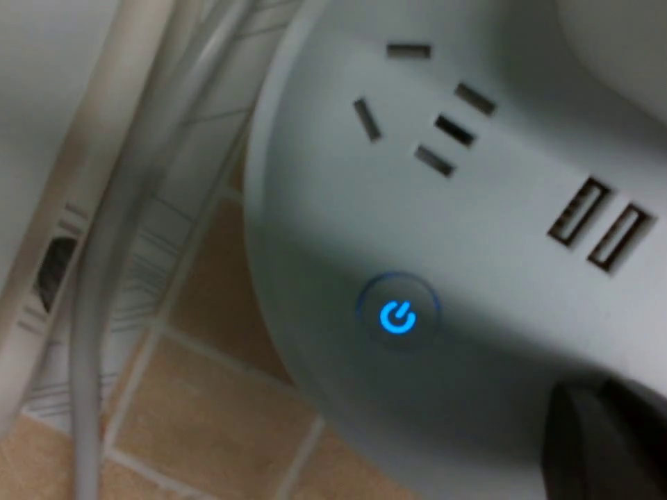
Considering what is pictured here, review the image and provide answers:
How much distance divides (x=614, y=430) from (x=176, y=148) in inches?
4.29

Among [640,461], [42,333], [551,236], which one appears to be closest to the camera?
[640,461]

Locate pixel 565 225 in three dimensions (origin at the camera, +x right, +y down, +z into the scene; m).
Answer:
(0.043, -0.005, 0.114)

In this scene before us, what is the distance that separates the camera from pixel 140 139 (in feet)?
0.461

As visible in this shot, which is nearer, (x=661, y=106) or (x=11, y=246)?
(x=661, y=106)

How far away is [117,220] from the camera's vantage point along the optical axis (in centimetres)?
14.7

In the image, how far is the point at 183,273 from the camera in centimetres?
15.8

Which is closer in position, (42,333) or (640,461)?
(640,461)

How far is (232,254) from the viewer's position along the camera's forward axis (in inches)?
6.12

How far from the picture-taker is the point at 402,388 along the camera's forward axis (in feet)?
0.414

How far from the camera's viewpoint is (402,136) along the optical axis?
11.4 centimetres

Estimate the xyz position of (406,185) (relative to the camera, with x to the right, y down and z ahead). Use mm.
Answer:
(13, -12, 116)

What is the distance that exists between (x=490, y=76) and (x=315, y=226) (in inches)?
1.65

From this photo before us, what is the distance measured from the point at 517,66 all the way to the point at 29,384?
12.5 cm

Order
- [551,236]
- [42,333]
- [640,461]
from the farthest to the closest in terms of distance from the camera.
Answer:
[42,333]
[551,236]
[640,461]

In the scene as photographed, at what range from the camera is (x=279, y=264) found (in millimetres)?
126

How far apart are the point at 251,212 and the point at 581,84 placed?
65 millimetres

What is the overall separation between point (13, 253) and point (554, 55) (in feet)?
0.354

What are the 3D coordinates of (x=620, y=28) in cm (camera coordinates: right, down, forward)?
(4.1, -3.1, 8.8)

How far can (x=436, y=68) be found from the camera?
0.111 m

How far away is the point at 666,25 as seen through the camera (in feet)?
0.251

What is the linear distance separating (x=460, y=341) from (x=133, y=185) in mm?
80
